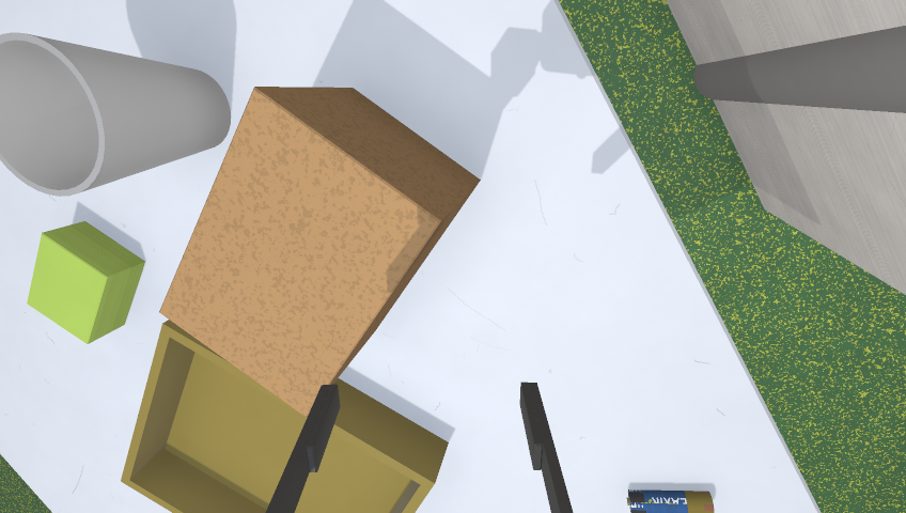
In the gripper's camera frame, the direction toward the box near (311, 235) is up.
Right now, the cup is 19.1 cm from the gripper tips.
Along the gripper's own axes, the tray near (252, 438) is offset from the fingertips by 15.5 cm left, 16.8 cm down and 16.9 cm forward.
The side-to-side move that centers the gripper on the battery is 14.8 cm right.
